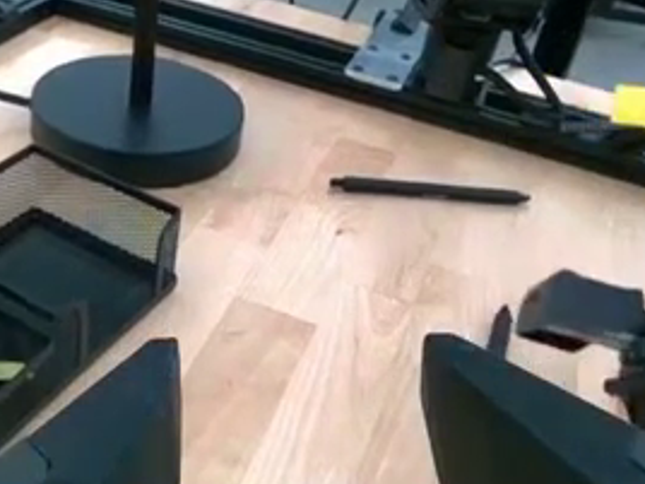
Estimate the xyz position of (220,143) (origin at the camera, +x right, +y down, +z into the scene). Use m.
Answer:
(-0.071, -0.067, 0.525)

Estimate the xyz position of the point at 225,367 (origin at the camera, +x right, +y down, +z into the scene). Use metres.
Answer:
(-0.051, 0.063, 0.394)

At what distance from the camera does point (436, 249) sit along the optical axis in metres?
0.515

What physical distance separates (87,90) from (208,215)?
0.463ft

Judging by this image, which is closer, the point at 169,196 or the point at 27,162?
the point at 27,162

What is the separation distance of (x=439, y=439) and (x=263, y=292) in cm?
34.7

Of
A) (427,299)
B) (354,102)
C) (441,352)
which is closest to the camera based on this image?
(441,352)

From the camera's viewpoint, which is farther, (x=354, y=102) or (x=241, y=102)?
(x=354, y=102)

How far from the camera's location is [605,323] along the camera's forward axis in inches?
11.60

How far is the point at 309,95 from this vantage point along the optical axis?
0.659 meters

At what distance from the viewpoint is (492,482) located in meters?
0.087

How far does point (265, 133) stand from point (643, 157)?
0.974 ft

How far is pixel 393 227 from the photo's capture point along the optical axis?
527 mm

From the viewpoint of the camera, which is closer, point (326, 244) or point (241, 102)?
point (326, 244)

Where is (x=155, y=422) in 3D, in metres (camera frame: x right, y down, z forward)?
(-0.018, 0.019, 0.081)

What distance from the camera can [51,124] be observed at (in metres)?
0.499

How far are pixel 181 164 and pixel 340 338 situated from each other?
16.5 cm

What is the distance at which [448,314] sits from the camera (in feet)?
1.525

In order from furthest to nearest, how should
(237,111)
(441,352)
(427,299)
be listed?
(237,111) → (427,299) → (441,352)

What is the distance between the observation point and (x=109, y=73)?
1.869 feet

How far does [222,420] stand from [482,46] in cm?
39.7

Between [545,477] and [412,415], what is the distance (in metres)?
0.325

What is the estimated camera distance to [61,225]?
446 mm
